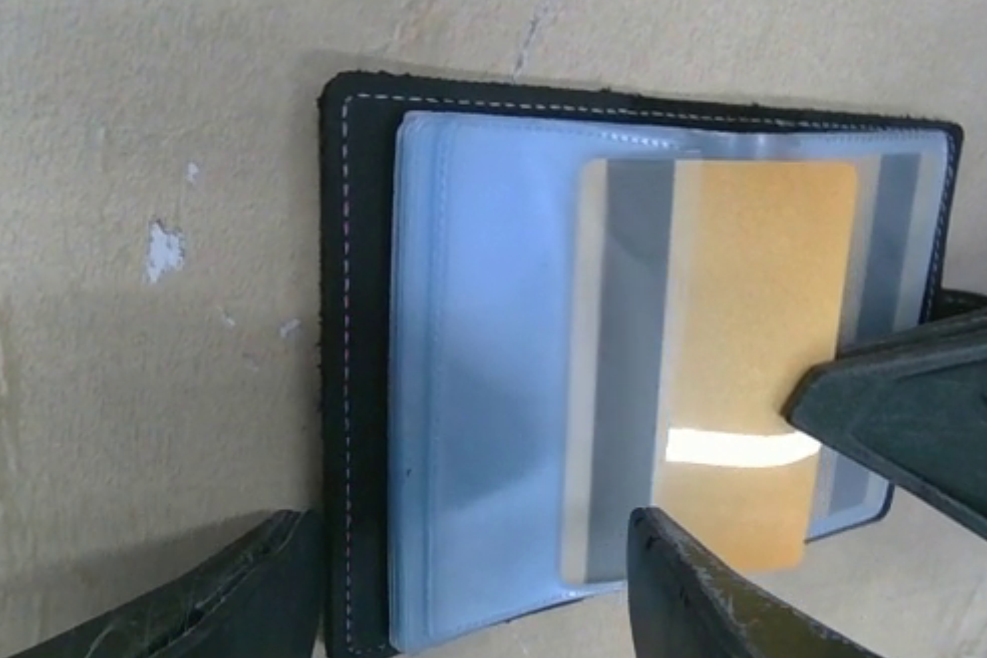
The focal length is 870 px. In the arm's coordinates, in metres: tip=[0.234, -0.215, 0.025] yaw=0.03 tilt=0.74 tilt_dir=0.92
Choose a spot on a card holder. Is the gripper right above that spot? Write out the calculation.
Card holder: at (366, 105)
Spot straight below the gripper: (454, 513)
Error right in the picture ≈ -0.012 m
Error up in the picture ≈ 0.069 m
Picture right, in the arm's axes = (cos(yaw), sin(yaw)) = (cos(0.03), sin(0.03)) = (1.000, 0.030)
Picture up, in the arm's axes = (-sin(yaw), cos(yaw)) = (-0.030, 1.000)
Move = error right × picture right + error up × picture up = -0.012 × (1.000, 0.030) + 0.069 × (-0.030, 1.000) = (-0.014, 0.069) m
New position = tip + move = (0.234, -0.215) + (-0.014, 0.069) = (0.220, -0.146) m
Length of the move = √((-0.014)² + 0.069²) = 0.070 m
Lined up (within 0.02 m)? 0.070 ≥ 0.02, so no
